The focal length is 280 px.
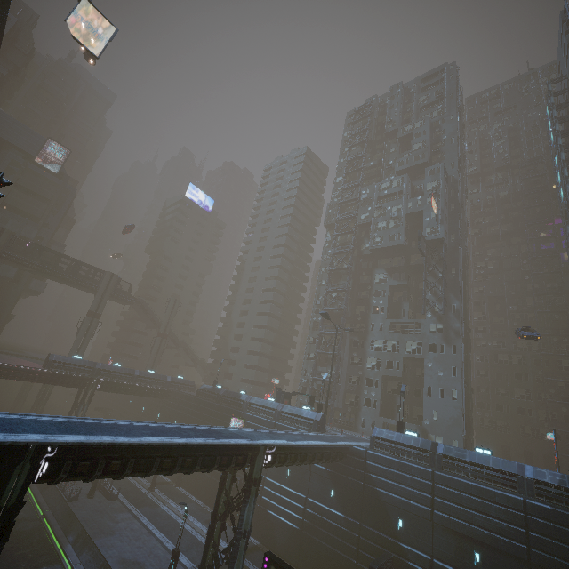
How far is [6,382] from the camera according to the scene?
74.6m

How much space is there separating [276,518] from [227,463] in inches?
767

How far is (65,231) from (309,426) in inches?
3093

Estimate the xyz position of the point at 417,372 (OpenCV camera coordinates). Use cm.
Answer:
(2117, 1395, 4531)

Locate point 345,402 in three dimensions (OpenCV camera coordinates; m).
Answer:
(9.81, 18.97, 45.81)

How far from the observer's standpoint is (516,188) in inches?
2611

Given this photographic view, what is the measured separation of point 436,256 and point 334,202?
85.5 ft

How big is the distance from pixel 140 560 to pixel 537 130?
103 metres

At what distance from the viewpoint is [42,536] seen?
26297 mm

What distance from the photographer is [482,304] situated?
61344mm

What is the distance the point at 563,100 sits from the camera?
168 feet

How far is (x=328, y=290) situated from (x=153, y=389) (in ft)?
116

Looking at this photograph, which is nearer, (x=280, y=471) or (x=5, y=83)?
(x=280, y=471)

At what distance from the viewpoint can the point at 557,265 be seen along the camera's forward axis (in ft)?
183

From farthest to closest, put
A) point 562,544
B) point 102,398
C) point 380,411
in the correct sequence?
1. point 102,398
2. point 380,411
3. point 562,544

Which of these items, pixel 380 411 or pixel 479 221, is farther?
pixel 479 221

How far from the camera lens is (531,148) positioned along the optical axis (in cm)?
6625

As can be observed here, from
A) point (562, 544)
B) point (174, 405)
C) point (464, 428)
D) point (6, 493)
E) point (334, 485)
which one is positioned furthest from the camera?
point (174, 405)

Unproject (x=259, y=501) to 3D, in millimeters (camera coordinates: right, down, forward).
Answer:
(-2925, 25095, 32844)

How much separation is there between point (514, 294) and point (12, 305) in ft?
326

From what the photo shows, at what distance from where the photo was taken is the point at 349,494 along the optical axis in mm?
27641

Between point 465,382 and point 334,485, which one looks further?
point 465,382

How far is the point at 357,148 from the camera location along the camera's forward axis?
2699 inches
